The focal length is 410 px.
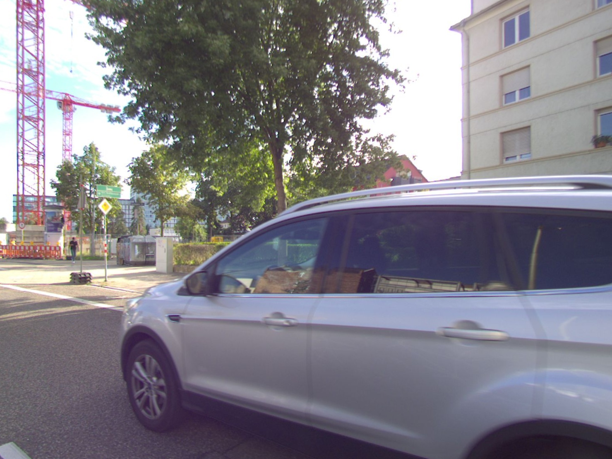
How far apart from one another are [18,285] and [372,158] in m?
11.4

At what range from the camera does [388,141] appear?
35.6 feet

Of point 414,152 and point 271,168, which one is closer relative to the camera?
point 414,152

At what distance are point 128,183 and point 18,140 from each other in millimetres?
22187

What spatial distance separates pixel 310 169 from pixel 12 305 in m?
8.83

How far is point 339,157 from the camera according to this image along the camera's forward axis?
12.8 m

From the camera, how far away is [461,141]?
81.9 ft

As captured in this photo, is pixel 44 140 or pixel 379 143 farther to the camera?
pixel 44 140

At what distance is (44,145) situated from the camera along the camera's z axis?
129ft

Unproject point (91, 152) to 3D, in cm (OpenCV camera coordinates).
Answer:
(-1818, -634, 3360)

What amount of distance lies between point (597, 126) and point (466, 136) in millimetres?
6510

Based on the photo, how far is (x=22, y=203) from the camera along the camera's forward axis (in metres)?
37.7

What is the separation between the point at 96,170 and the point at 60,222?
5140 millimetres

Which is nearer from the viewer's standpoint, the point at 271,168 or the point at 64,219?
the point at 271,168

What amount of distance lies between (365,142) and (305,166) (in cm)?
227

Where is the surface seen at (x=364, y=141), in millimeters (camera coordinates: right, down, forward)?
(1613, -2380, 11612)

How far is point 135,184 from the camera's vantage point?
24.7 m

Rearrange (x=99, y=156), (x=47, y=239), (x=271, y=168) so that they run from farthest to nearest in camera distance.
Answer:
1. (x=99, y=156)
2. (x=47, y=239)
3. (x=271, y=168)

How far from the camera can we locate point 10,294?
10274 millimetres

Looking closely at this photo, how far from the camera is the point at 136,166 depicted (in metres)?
26.0

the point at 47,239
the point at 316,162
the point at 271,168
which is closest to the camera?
the point at 316,162

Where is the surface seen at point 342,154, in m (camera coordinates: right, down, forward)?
(1.11, -2.26, 12.92)

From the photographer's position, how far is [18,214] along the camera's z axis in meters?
39.0
